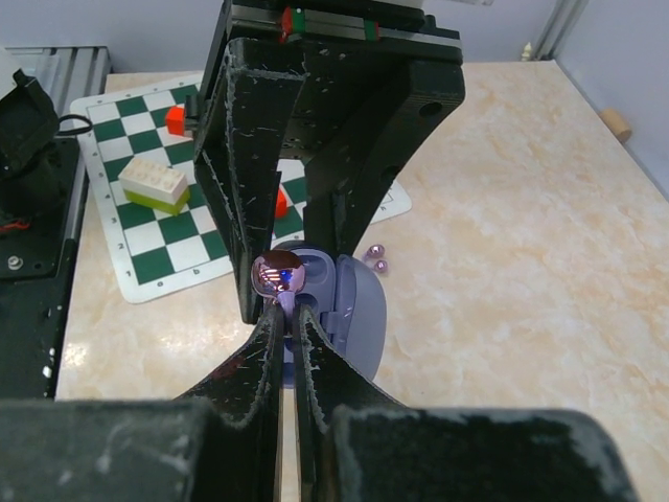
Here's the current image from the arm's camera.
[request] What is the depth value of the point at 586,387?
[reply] 43.2 centimeters
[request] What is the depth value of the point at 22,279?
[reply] 41.7 centimeters
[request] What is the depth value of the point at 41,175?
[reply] 43.0 centimeters
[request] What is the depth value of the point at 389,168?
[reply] 17.5 centimeters
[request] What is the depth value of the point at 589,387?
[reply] 43.2 centimeters
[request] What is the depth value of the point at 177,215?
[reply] 48.8 centimeters
